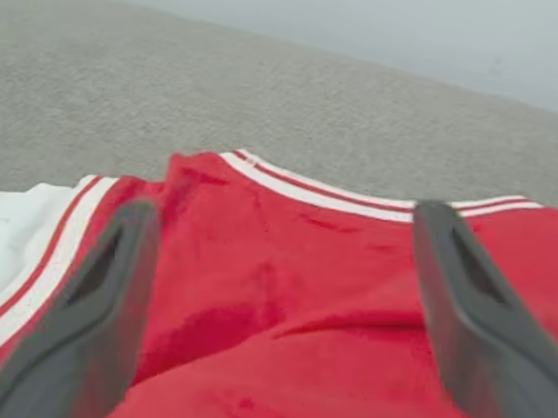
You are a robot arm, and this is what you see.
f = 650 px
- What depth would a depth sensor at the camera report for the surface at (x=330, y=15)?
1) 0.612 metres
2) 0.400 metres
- 1)
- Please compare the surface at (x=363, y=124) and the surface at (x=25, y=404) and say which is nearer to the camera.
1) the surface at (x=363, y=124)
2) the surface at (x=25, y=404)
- 2)
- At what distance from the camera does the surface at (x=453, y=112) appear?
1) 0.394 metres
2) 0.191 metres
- 1)
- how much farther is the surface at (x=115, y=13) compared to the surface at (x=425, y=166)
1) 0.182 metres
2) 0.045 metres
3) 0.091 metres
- 1)
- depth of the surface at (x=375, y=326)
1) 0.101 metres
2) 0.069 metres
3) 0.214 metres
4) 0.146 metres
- 3)
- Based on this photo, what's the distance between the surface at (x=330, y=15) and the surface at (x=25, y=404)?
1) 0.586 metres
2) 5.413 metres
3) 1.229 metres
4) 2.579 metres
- 1)
